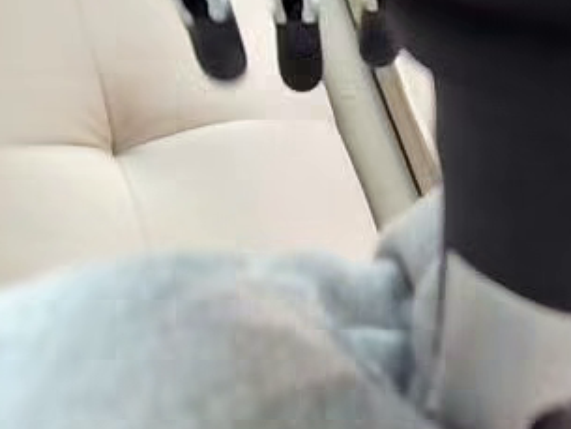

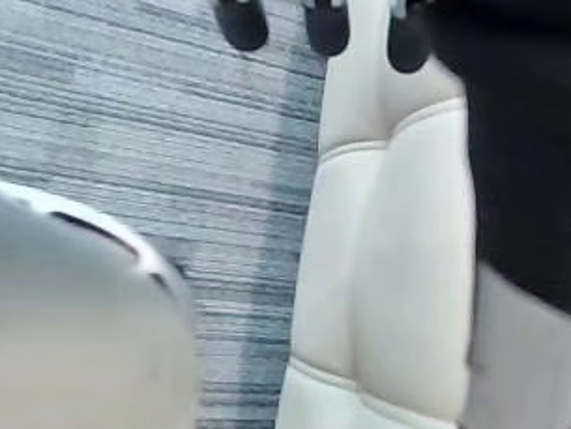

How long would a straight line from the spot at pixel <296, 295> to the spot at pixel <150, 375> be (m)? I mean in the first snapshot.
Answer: 0.026
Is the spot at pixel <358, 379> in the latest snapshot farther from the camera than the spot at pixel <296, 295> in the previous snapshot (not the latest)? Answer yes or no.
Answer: yes
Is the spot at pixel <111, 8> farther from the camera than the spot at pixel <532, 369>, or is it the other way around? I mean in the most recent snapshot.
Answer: spot at pixel <111, 8>
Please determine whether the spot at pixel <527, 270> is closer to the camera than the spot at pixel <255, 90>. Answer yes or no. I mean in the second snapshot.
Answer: yes
